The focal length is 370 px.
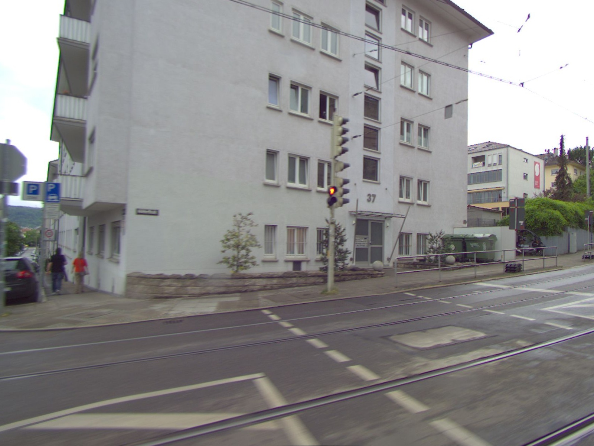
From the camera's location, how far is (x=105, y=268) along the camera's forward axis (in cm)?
1391

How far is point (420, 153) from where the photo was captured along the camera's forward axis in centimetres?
1899

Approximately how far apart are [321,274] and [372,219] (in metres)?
5.99

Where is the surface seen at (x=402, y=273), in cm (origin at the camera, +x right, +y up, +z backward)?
(409, -188, -1383)

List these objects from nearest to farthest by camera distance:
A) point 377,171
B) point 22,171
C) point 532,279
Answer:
point 22,171 < point 532,279 < point 377,171

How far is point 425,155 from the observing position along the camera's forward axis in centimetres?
1930

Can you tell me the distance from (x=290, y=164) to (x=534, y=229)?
2015 centimetres

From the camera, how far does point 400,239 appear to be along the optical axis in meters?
18.2

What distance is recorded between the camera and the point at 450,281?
1193cm

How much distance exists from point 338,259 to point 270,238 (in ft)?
11.0

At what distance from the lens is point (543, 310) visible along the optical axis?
7234 millimetres

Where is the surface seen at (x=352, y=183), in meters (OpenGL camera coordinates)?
(2.51, 1.70, -16.25)

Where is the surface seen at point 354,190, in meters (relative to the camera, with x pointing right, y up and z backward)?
(2.60, 1.39, -16.30)

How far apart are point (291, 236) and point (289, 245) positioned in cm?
38

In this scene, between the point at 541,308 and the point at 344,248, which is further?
the point at 344,248

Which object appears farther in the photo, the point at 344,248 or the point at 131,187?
the point at 344,248

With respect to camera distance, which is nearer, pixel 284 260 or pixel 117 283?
pixel 117 283

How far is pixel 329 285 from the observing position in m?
10.4

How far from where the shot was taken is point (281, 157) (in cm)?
1415

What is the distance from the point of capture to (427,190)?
19388 millimetres

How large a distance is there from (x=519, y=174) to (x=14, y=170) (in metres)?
73.3

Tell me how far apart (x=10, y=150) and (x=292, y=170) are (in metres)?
8.54

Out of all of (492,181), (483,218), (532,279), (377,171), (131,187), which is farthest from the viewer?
(492,181)
